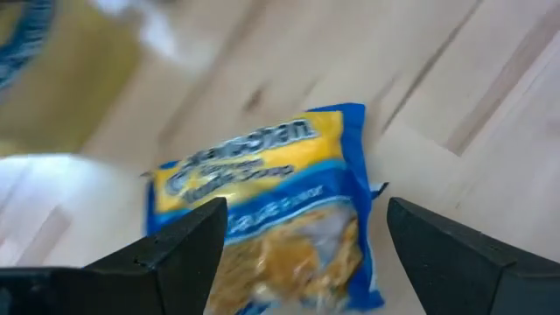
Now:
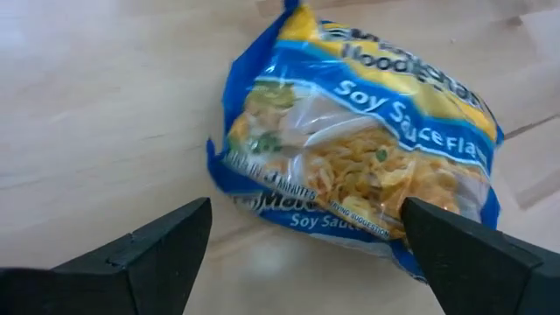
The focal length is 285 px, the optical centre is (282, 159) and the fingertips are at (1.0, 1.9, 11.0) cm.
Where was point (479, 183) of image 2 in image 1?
[319, 221]
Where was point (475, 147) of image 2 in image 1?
[303, 191]
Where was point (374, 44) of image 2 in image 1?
[198, 174]
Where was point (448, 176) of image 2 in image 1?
[291, 235]
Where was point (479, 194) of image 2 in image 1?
[321, 230]
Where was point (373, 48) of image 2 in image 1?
[197, 181]
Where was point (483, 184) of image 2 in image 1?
[326, 216]
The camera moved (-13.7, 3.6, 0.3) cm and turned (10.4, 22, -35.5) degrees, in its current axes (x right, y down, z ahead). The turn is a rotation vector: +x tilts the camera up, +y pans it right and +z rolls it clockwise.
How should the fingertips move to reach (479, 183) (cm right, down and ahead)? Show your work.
Match in image 1: (319, 221)
Lens distortion: small
With the camera's turn undone = (319, 221) rotated by (-10.4, -22, 35.5) degrees = (148, 256)
Parallax in x = 148 − 479 = -331 px
Pixels from centre = 148 − 282 = -134 px
Depth = (focal length × move right − pixels from centre × move ahead) / parallax = (285 × (-13.7) − (-134) × 0.3) / (-331) = (-3904.5 − (-40.2)) / (-331) = -3864.3 / (-331) = 11.7 cm
Right of the camera = (x − centre x) × depth / focal length = (479 − 282) × 11.7 / 285 = 8.1 cm
Down from the camera = (y − centre y) × depth / focal length = (183 − 159) × 11.7 / 285 = 1.0 cm
Offset = (right, down, depth) − fingertips = (8.1, 1.0, 11.7) − (1.0, 1.9, 11.0) = (7.1, -0.9, 0.7) cm
Is that point where the fingertips would close? no
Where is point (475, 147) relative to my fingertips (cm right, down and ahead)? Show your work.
Match in image 1: (303, 191)
Lens distortion: small
With the camera's turn undone = (303, 191) rotated by (-10.4, -22, 35.5) degrees = (154, 217)
Parallax in x = 154 − 475 = -321 px
Pixels from centre = 154 − 282 = -128 px
Depth = (focal length × move right − pixels from centre × move ahead) / parallax = (285 × (-13.7) − (-128) × 0.3) / (-321) = (-3904.5 − (-38.4)) / (-321) = -3866.1 / (-321) = 12.0 cm
Right of the camera = (x − centre x) × depth / focal length = (475 − 282) × 12.0 / 285 = 8.1 cm
Down from the camera = (y − centre y) × depth / focal length = (147 − 159) × 12.0 / 285 = -0.5 cm
Offset = (right, down, depth) − fingertips = (8.1, -0.5, 12.0) − (1.0, 1.9, 11.0) = (7.1, -2.4, 1.0) cm
Is that point where the fingertips would close? no
